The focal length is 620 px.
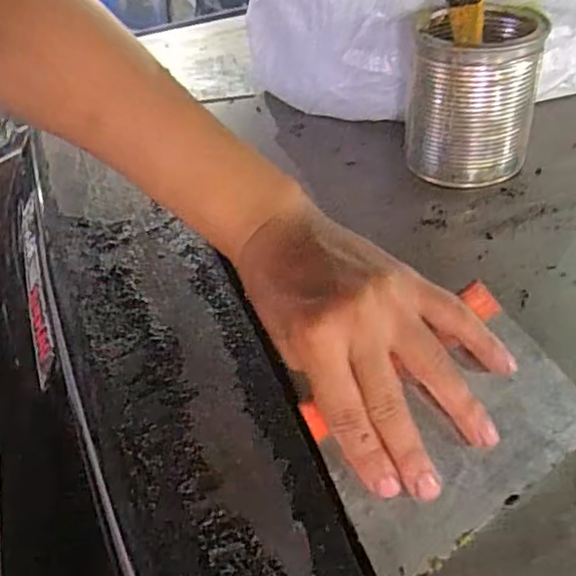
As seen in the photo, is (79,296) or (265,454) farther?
(79,296)

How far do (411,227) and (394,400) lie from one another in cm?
21.1

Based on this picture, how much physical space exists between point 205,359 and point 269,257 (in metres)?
0.109

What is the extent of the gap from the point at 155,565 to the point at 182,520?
2.5 cm

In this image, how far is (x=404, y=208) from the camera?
0.490m

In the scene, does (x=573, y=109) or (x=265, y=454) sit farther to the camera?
(x=573, y=109)

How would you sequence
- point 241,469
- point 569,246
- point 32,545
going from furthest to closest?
point 32,545, point 569,246, point 241,469

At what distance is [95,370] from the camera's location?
0.390 m

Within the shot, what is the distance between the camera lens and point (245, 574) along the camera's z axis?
0.288 meters

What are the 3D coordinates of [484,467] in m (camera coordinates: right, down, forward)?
(0.099, 0.090, 0.307)

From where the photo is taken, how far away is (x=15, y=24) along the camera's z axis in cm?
28.7

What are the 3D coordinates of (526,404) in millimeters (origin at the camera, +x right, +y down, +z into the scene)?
(123, 61, 317)

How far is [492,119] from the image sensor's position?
1.562 feet

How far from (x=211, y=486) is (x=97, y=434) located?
7.6 centimetres

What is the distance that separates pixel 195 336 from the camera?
0.406 metres

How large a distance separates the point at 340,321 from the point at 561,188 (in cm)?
30.2

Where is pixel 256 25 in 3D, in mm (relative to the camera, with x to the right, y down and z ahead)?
(-32, -260, 639)

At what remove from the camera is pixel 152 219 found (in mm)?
514

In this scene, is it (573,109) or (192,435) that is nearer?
(192,435)

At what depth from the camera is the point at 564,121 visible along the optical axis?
1.864 feet

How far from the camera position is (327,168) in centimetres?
56.6

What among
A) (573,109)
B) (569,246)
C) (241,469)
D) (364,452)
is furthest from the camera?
(573,109)

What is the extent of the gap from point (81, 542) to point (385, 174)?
3.753ft
